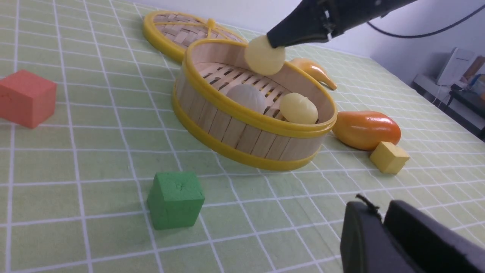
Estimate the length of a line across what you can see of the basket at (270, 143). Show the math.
Actual size ~ 19.0 cm
Edge pixels: (179, 75), (323, 138)
Apparent size = sqrt((323 - 179)**2 + (138 - 75)**2) = 157 px
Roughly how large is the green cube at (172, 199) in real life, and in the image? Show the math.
Actual size ~ 5.1 cm
Edge pixels: (147, 202), (204, 196)
Apparent size = sqrt((204 - 147)**2 + (202 - 196)**2) = 57 px
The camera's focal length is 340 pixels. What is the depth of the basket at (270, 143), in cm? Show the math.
Distance from the camera = focal length * actual size / apparent size = 340 * 19.0 / 157 = 41.1 cm
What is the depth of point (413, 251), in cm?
9.4
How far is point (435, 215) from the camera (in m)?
0.47
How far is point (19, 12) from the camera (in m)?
0.47
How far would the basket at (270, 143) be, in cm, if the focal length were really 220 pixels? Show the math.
Distance from the camera = focal length * actual size / apparent size = 220 * 19.0 / 157 = 26.6 cm
